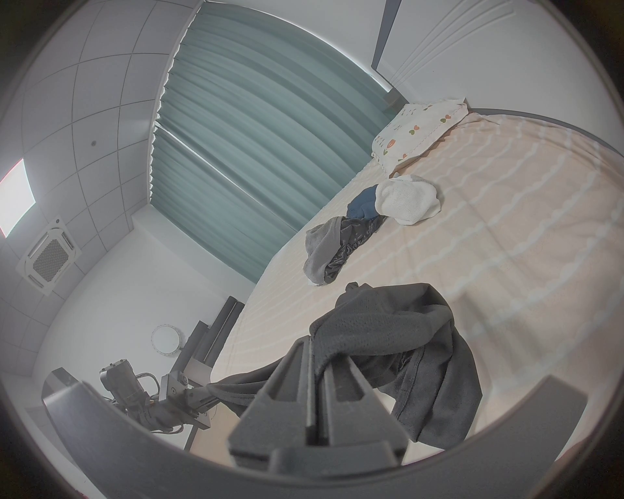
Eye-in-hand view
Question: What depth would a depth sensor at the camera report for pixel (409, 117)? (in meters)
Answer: 0.61

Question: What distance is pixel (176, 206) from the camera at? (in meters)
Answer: 2.32

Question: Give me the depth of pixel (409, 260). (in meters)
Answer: 0.32

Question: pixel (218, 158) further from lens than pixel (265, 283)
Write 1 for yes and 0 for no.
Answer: 1

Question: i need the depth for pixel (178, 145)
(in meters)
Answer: 1.60

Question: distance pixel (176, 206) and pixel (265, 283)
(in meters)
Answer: 2.30

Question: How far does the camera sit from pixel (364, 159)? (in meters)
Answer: 1.41

